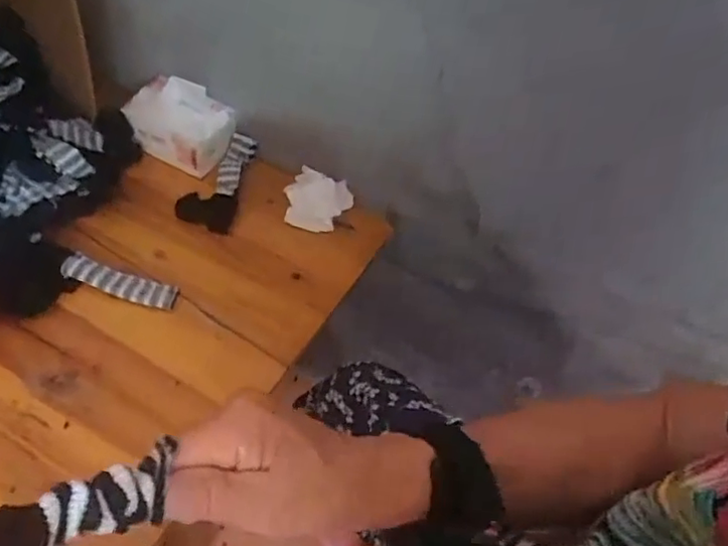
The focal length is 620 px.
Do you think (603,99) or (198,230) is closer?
(603,99)

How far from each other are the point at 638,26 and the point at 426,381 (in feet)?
1.81

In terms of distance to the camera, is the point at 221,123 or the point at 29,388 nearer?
the point at 29,388

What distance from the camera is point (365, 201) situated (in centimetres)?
80.2

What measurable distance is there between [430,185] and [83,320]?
0.42 metres

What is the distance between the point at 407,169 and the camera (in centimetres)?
72.5

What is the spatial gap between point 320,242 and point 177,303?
196mm

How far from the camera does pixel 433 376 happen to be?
935 mm

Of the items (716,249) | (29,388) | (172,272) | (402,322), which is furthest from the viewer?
(402,322)

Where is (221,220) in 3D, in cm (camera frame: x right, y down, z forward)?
(-18.4, -6.8, 78.1)

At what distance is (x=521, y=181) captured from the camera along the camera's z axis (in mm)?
727

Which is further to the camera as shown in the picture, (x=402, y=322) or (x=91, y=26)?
(x=91, y=26)

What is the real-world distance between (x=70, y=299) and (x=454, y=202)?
1.506 ft

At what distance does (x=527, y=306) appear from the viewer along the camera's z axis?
857mm

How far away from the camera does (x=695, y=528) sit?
0.859ft

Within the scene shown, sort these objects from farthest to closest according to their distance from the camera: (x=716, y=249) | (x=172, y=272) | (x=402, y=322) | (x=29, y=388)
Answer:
1. (x=402, y=322)
2. (x=716, y=249)
3. (x=172, y=272)
4. (x=29, y=388)

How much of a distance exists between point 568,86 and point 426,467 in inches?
16.81

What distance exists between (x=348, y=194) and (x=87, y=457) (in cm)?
43.9

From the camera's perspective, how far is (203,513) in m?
0.29

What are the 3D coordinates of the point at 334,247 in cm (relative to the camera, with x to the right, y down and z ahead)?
(-3.9, -3.2, 78.4)

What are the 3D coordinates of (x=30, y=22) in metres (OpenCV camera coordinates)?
(-0.399, -0.300, 0.706)

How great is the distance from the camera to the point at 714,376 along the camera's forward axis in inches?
33.65

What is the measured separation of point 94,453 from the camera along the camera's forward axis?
0.57 metres
